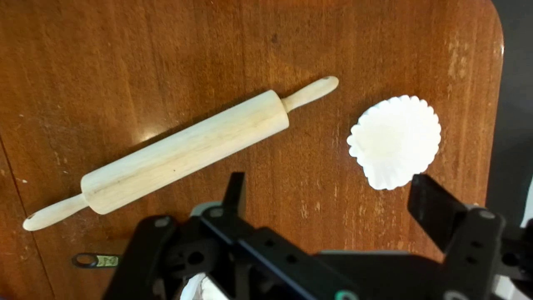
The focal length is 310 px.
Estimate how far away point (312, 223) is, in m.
0.520
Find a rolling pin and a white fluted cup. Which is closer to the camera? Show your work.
Rolling pin: pixel (185, 151), depth ≈ 38.4 cm
White fluted cup: pixel (396, 141), depth ≈ 49.0 cm
Depths: 38.4 < 49.0
Closer: rolling pin
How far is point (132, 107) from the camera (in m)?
0.408
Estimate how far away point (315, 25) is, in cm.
43.2
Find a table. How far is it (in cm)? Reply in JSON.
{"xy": [291, 37], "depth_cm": 42.9}
